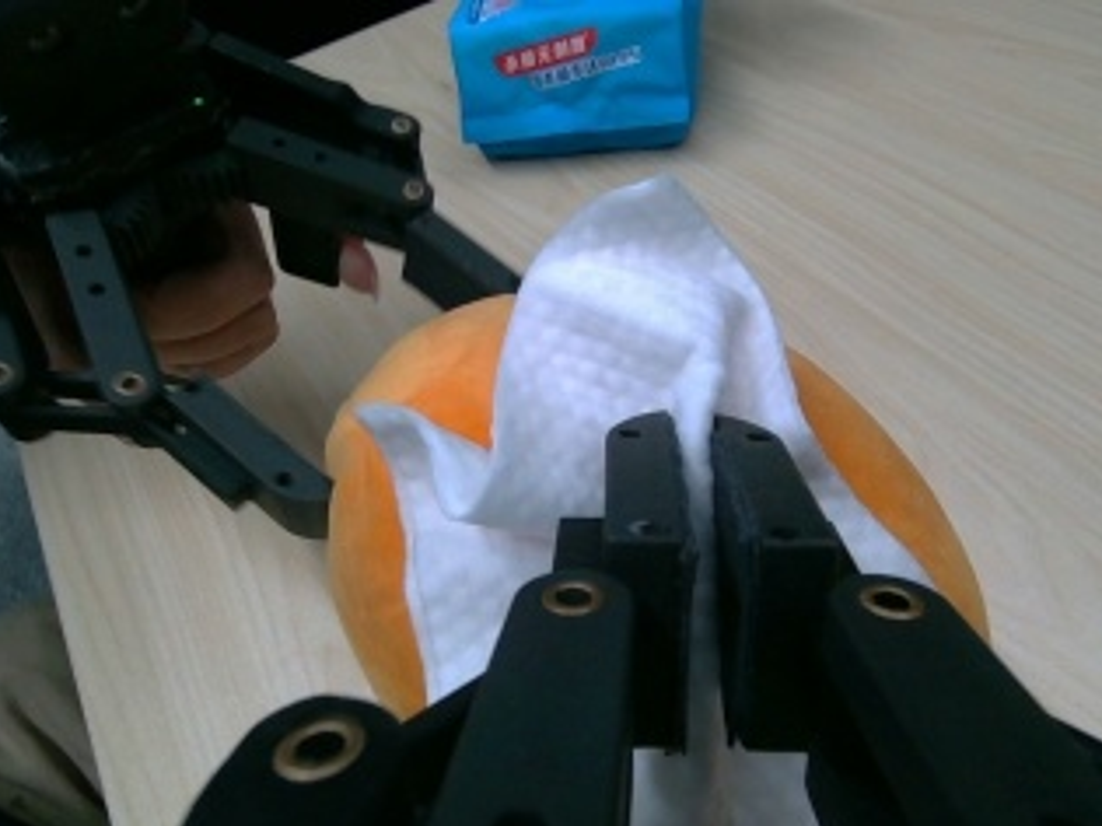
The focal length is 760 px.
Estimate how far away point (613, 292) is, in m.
0.136
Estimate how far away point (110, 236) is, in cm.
16.8
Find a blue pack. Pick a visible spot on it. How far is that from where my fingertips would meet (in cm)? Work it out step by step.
Where the fingertips would meet: at (671, 464), depth ≈ 11.2 cm
Blue pack: at (578, 68), depth ≈ 34.3 cm
Forward = object depth - fingertip depth = 34.3 - 11.2 = 23.1 cm
Right of the fingertips ≈ -2.4 cm
Down from the fingertips ≈ -16.5 cm
Distance = √(forward² + right² + down²) = √(23.1² + (-2.4)² + (-16.5)²) = 28.5 cm
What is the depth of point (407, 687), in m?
0.127
